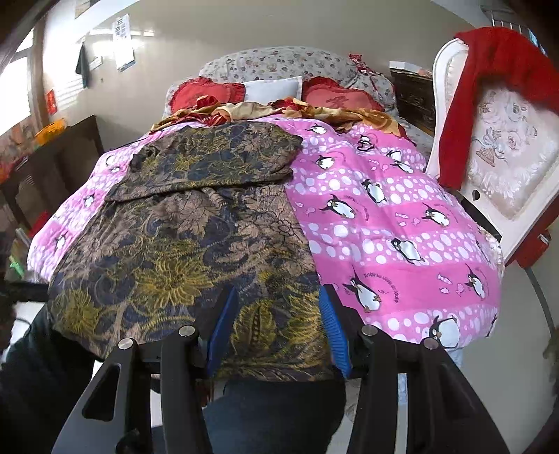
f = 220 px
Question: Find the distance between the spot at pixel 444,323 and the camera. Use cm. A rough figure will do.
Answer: 18 centimetres

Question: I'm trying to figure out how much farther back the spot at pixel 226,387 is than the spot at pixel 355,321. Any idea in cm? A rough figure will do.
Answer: 7 centimetres

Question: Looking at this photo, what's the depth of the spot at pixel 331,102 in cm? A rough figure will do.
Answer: 88 centimetres

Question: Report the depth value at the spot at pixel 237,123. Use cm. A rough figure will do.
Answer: 48 centimetres

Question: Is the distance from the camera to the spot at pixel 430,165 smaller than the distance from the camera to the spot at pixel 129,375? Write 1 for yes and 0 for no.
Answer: 0

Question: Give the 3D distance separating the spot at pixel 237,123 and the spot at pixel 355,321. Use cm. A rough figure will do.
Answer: 53 centimetres

